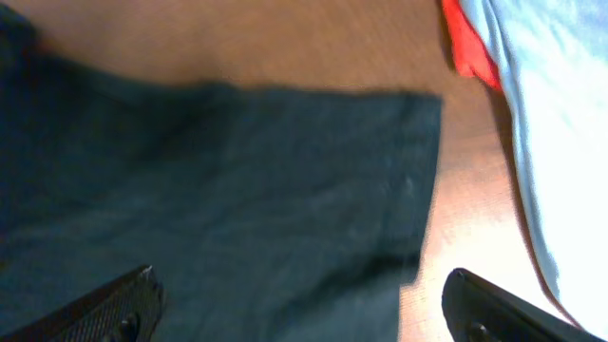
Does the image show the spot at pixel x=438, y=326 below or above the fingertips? below
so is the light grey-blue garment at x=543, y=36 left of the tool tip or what nope
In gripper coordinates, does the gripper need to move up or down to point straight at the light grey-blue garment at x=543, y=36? up
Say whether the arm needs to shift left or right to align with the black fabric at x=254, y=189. left
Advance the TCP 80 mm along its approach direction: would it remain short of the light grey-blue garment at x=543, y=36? yep
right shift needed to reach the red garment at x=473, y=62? yep
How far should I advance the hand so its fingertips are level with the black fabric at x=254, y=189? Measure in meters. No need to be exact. 0.16 m
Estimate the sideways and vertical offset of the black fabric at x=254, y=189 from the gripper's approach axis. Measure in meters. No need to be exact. left 0.04 m, down 0.05 m
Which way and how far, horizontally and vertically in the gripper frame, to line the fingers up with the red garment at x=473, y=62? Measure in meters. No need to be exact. right 0.13 m, up 0.05 m
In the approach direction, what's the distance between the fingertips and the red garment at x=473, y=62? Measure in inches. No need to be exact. 7 in
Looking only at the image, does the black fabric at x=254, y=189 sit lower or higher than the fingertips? higher
